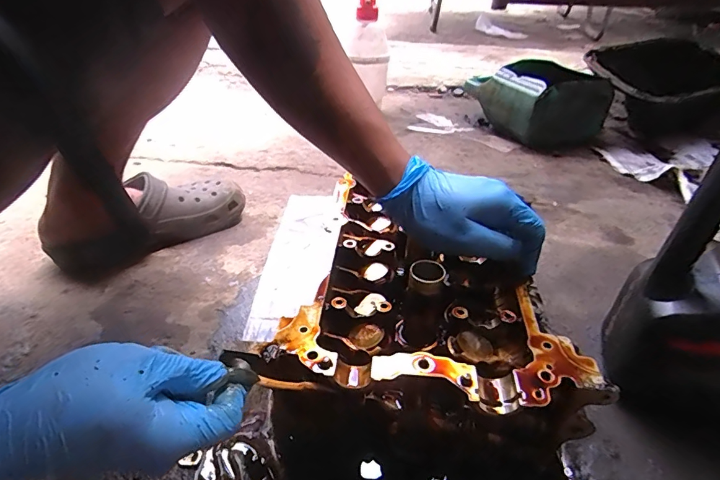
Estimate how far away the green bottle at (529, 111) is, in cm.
93.1
